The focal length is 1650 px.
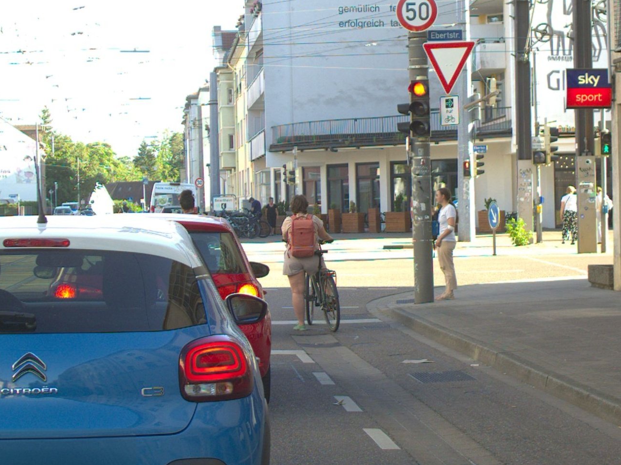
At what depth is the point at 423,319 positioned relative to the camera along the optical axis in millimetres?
20458

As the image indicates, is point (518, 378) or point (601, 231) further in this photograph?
point (601, 231)

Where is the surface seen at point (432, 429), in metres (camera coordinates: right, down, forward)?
(0.85, 1.37, 11.52)

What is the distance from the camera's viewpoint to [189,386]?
226 inches

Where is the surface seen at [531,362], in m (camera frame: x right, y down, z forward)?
(1.94, 1.13, 14.47)

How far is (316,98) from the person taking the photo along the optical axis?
73.9 m

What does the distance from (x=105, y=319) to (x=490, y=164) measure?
53.3 meters

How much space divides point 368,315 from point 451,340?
15.0ft

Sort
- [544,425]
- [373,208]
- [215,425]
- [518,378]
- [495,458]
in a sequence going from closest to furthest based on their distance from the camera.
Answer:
1. [215,425]
2. [495,458]
3. [544,425]
4. [518,378]
5. [373,208]

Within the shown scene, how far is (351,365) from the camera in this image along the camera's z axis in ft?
53.8

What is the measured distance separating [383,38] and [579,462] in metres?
65.2

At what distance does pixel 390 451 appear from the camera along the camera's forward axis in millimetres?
10277

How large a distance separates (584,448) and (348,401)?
3.16 m

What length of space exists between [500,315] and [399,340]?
1.66m

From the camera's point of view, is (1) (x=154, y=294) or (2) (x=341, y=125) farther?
(2) (x=341, y=125)

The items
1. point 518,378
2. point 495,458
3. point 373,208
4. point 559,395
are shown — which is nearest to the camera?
point 495,458

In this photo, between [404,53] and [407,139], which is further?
[404,53]

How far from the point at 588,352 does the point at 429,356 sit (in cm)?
203

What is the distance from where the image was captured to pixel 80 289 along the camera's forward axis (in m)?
5.69

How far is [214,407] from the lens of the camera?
5.78m

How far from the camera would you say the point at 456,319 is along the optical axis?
1952 cm

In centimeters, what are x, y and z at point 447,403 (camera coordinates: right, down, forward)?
(106, 132, 1277)

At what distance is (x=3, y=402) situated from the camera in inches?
219
